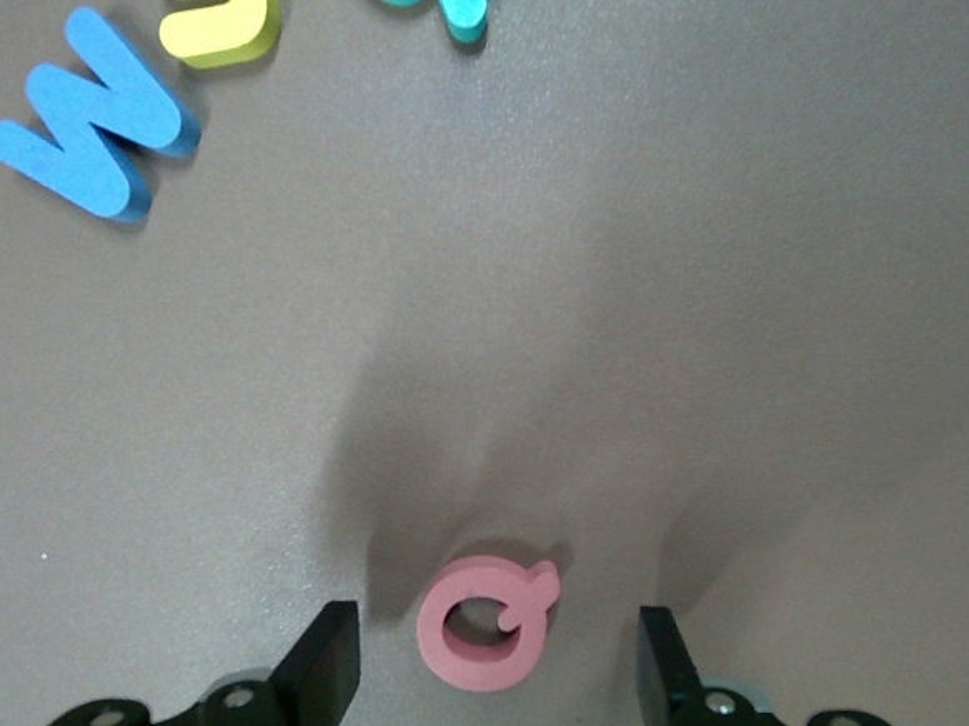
Wrist camera up/down from the tool axis toward the blue letter at (84, 167): up
gripper translation to the yellow letter at (235, 32): 5.4 centimetres left, 14.4 centimetres up, 1.5 centimetres back
the blue letter at (84, 167) lateral displacement from the jaws: 9.0 centimetres left
